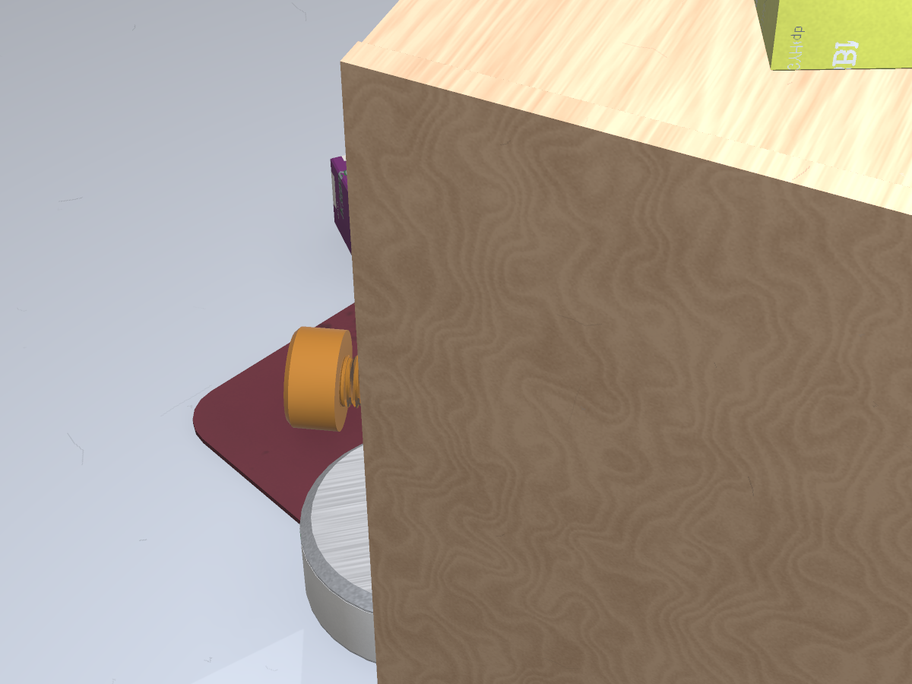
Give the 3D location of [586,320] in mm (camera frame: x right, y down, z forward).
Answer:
(26, -4, 372)

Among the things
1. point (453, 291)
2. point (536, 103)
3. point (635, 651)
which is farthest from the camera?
point (635, 651)

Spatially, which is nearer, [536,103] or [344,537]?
[536,103]

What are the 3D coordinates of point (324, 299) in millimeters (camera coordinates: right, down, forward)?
(-53, -17, 763)

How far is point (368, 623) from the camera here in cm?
60.7

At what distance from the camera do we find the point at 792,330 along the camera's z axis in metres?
0.350

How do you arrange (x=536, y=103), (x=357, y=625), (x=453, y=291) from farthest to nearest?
(x=357, y=625) > (x=453, y=291) > (x=536, y=103)

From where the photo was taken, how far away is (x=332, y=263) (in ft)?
2.557

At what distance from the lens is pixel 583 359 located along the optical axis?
1.244 feet

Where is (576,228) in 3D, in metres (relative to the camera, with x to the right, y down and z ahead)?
(0.023, -0.022, 0.357)

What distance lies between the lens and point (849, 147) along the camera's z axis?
0.336 m

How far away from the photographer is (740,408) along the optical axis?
14.51 inches

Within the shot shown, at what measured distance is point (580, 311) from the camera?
1.217ft

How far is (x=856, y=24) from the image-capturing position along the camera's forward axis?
13.63 inches

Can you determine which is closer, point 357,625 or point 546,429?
point 546,429

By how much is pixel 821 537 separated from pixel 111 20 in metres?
0.616

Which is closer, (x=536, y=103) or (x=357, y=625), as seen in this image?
(x=536, y=103)

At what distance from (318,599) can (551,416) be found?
24.7 cm

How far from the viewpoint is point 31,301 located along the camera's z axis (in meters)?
0.763

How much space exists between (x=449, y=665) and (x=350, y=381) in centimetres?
23.4

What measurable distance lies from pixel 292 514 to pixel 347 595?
0.075m

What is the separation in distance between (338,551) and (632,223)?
29.0 centimetres

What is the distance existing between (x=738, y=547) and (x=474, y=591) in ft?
0.251
